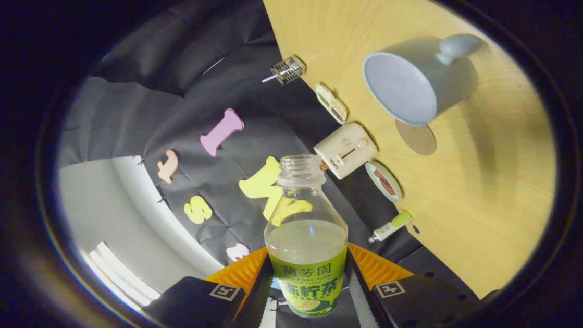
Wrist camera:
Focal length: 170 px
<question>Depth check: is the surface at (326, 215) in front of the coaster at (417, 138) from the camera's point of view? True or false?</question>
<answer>true</answer>
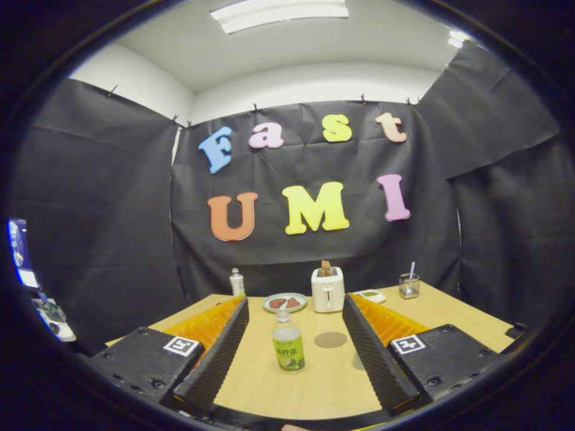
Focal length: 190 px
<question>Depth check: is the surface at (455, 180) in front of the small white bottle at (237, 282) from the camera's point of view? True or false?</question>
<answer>false</answer>
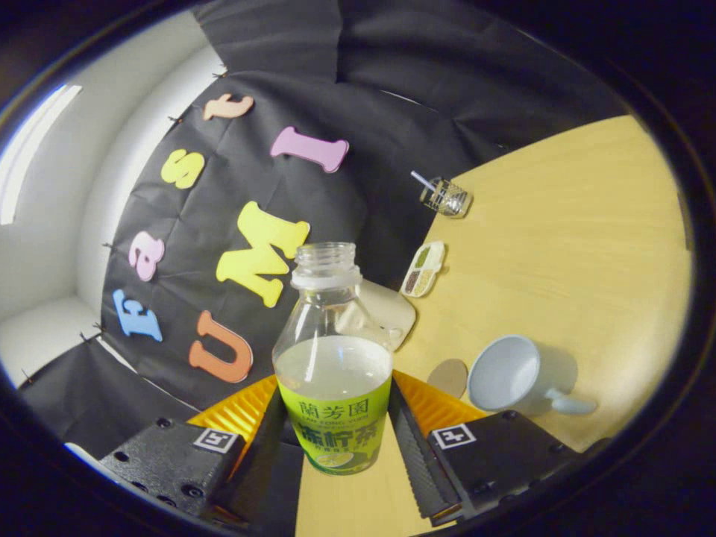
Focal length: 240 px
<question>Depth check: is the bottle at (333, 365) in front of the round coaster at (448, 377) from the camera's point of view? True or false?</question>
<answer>true</answer>
